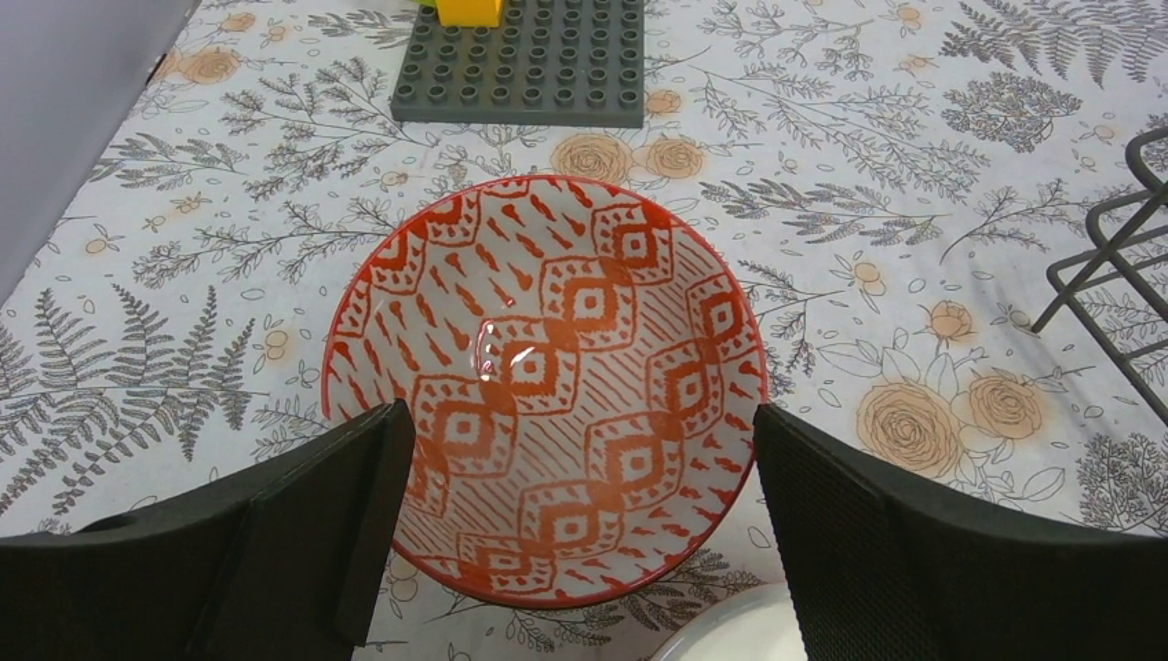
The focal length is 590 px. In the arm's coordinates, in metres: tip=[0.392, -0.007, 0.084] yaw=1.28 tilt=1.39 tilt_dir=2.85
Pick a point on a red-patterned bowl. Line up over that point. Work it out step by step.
Red-patterned bowl: pixel (546, 316)
Going straight down, the gripper lands at: (580, 467)
Gap right in the image ~ -0.012 m
Gap up in the image ~ 0.048 m
Image right, in the arm's axes = (cos(yaw), sin(yaw)) = (cos(1.28), sin(1.28)) = (0.287, 0.958)
Image up, in the arm's axes = (-sin(yaw), cos(yaw)) = (-0.958, 0.287)
Move = gap right * image right + gap up * image up = -0.012 * (0.287, 0.958) + 0.048 * (-0.958, 0.287) = (-0.049, 0.002) m
Goal = tip + move = (0.392, -0.007) + (-0.049, 0.002) = (0.343, -0.005) m
Length of the move = sqrt((-0.049)**2 + 0.002**2) = 0.049 m
Lined up before the move (within 0.02 m)? 0.049 >= 0.02, so no
